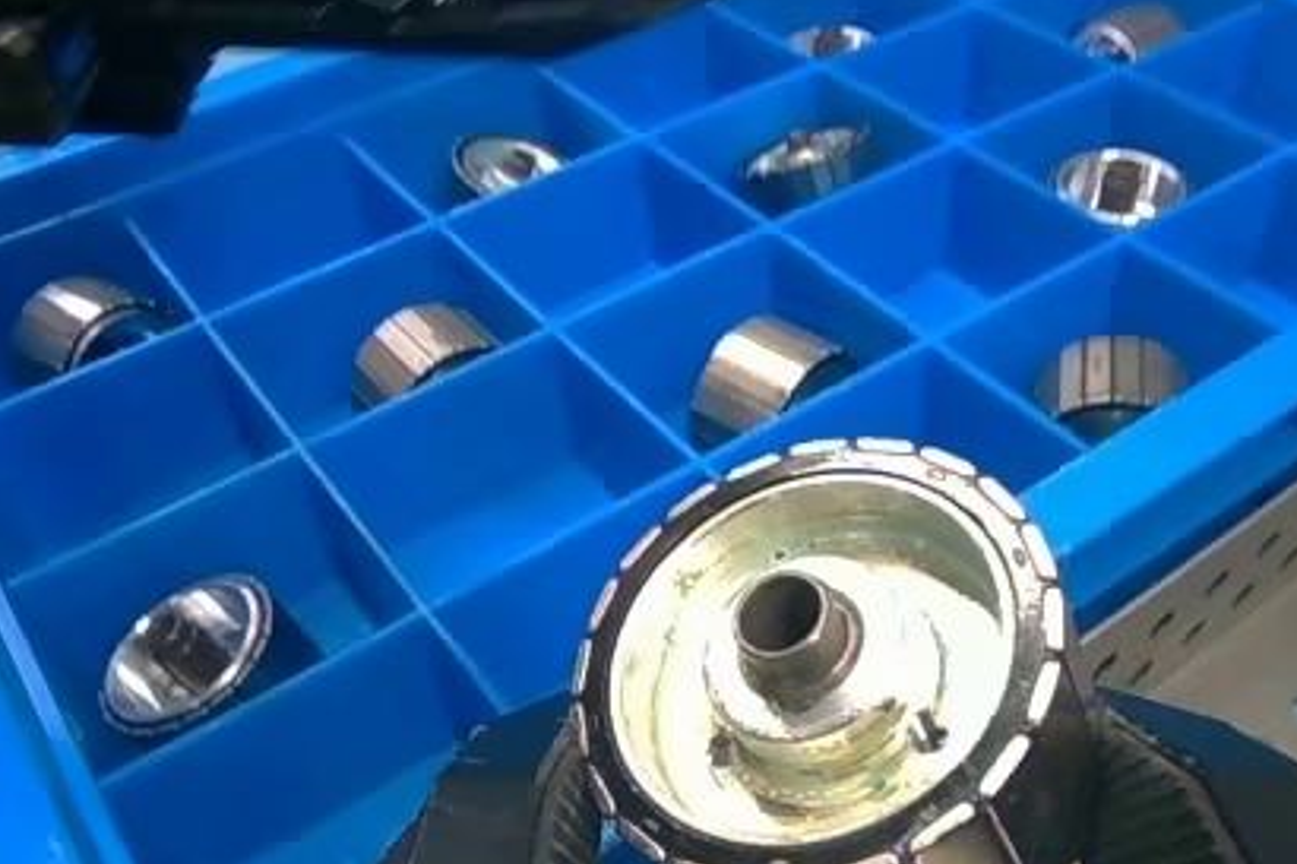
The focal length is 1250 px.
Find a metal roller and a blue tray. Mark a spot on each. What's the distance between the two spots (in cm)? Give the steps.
Metal roller: at (422, 343), depth ~ 27.1 cm
Blue tray: at (441, 533), depth ~ 26.8 cm
Difference across the image ~ 4.2 cm
Depth difference = 27.1 - 26.8 = 0.3 cm
Distance = sqrt(difference across the image**2 + depth difference**2) = sqrt(4.2**2 + 0.3**2) = 4.2 cm
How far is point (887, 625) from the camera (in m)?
0.09
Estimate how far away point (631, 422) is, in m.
0.25
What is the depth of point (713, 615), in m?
0.11
